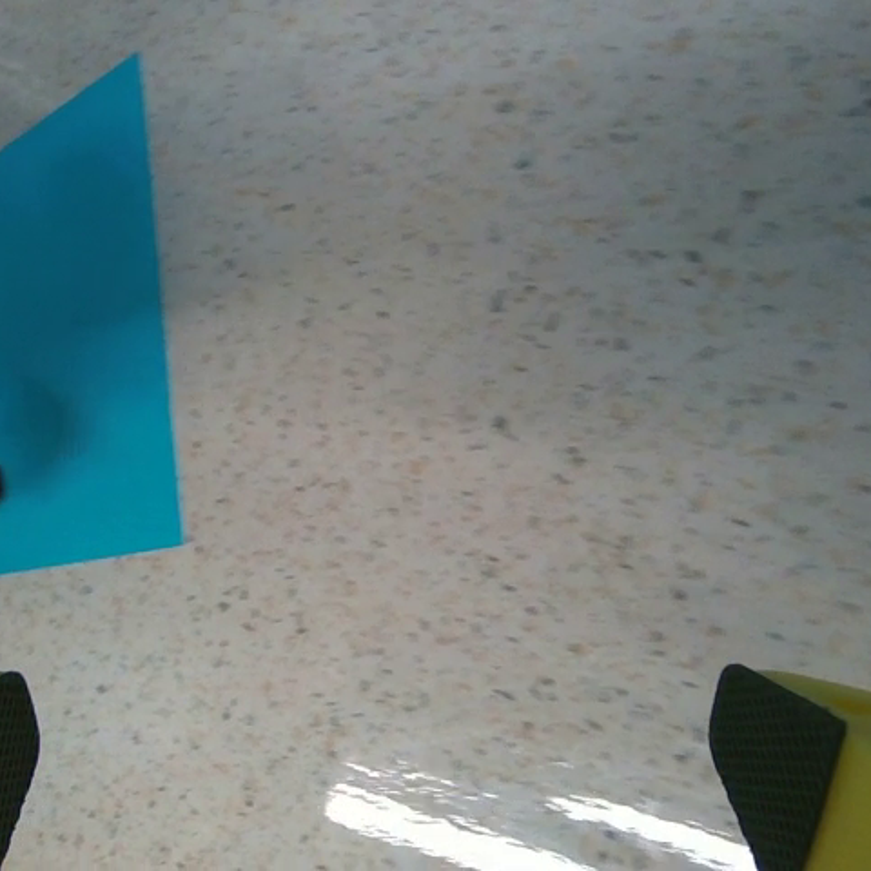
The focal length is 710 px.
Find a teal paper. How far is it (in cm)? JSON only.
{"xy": [31, 313], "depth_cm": 29.9}
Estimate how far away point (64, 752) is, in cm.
27.2
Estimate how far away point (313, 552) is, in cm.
21.4
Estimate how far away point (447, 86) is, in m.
0.197
